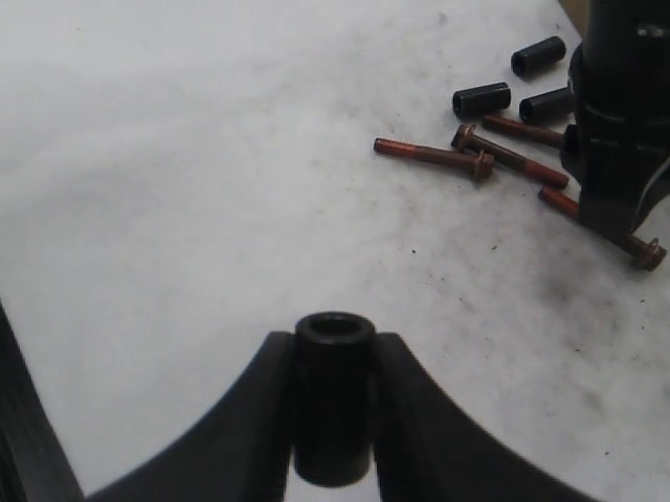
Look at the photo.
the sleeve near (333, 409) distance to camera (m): 0.106
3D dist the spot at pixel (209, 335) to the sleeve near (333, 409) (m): 0.186
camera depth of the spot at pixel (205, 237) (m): 0.304
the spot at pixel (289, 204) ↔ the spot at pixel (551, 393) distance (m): 0.179
